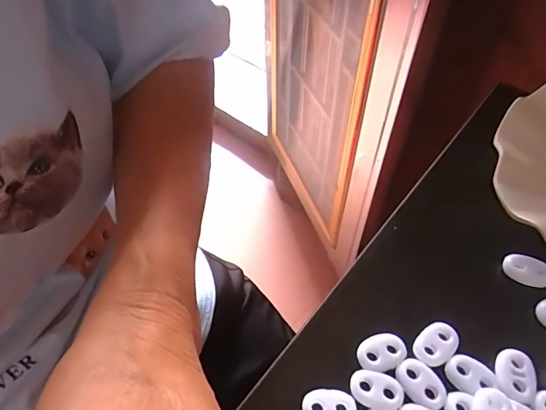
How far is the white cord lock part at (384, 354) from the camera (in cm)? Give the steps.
Edge pixels: (356, 352), (407, 352)
True span ~ 2.3 cm
Span in the image = 407 - 356 = 51 px
Focal length ~ 410 px
Distance = focal length * true span / span in the image = 410 * 2.3 / 51 = 18.5 cm
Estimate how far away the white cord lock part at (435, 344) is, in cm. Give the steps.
Edge pixels: (450, 326), (422, 362)
True span ~ 2.1 cm
Span in the image = sqrt((450 - 422)**2 + (362 - 326)**2) = 46 px
Distance = focal length * true span / span in the image = 410 * 2.1 / 46 = 18.7 cm
